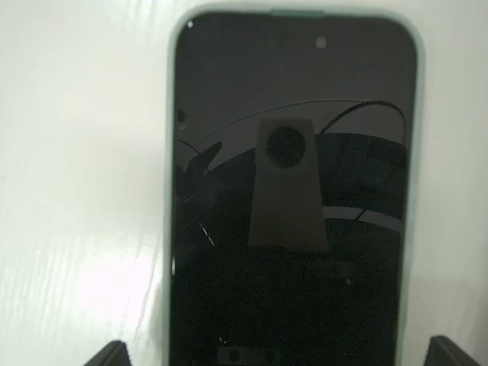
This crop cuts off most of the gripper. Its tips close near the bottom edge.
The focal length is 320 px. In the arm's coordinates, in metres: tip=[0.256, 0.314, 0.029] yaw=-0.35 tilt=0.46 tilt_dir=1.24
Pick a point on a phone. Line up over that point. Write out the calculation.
Phone: at (293, 111)
Spot straight below the gripper: (277, 349)
Gap right in the image ≈ 0.004 m
Gap up in the image ≈ 0.067 m
Image right, in the arm's axes = (cos(yaw), sin(yaw)) = (cos(-0.35), sin(-0.35)) = (0.939, -0.343)
Image up, in the arm's axes = (-sin(yaw), cos(yaw)) = (0.343, 0.939)
Move = gap right × image right + gap up × image up = 0.004 × (0.939, -0.343) + 0.067 × (0.343, 0.939) = (0.027, 0.062) m
New position = tip + move = (0.256, 0.314) + (0.027, 0.062) = (0.283, 0.376) m
Length of the move = √(0.027² + 0.062²) = 0.068 m
Already lined up (within 0.02 m)? 0.068 ≥ 0.02, so no
